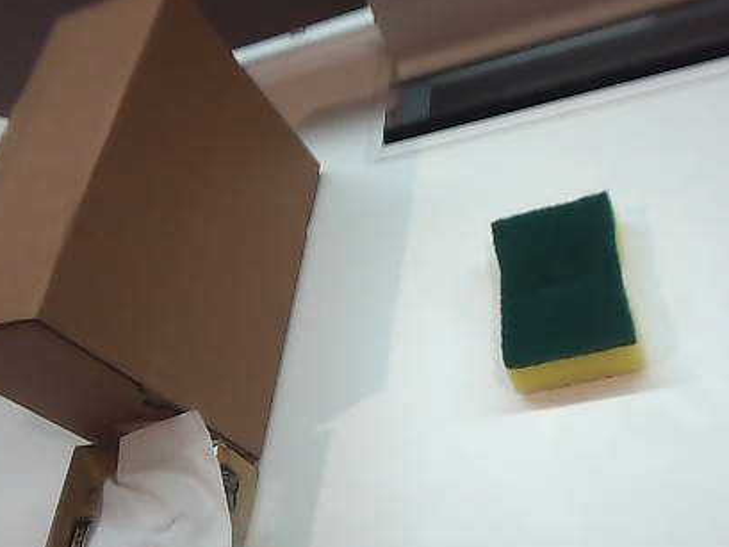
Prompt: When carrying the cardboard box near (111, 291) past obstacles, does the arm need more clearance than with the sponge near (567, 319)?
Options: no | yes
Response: yes

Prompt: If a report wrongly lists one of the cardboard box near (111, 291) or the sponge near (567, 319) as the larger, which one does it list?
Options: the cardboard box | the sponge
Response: the sponge

